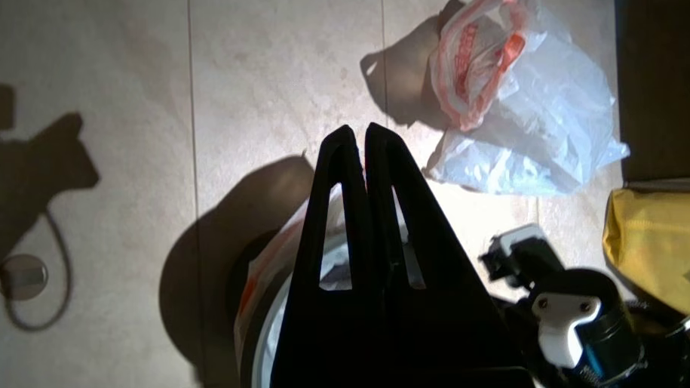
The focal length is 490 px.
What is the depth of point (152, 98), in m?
0.699
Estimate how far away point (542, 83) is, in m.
0.593
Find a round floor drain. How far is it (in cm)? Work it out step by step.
Location: (23, 272)
Endpoints: (21, 254), (21, 300)
Span in pixels = 300 - 254 = 46 px
Physical span: about 6.0 cm
Distance = focal length * physical span / span in pixels = 490 * 6.0 / 46 = 63.9 cm
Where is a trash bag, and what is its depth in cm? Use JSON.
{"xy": [525, 99], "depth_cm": 55.7}
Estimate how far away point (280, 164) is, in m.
0.752
